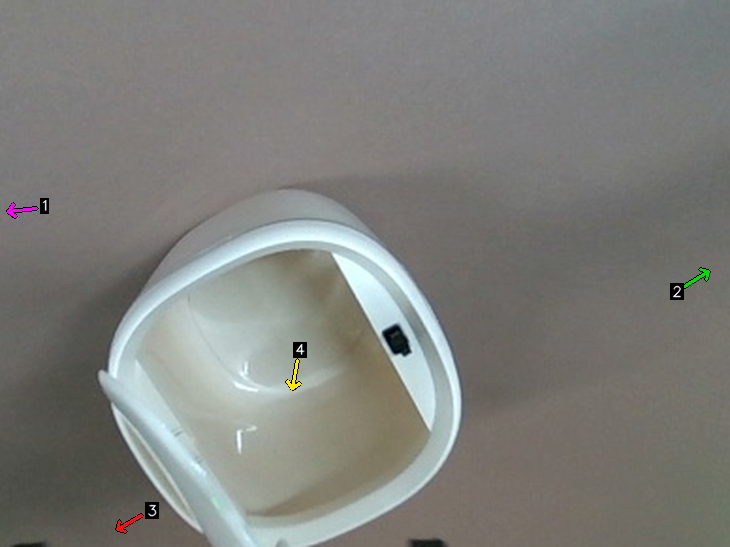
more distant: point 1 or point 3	point 3
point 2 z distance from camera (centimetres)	43.9
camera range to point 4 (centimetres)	40.5
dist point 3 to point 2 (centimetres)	38.5
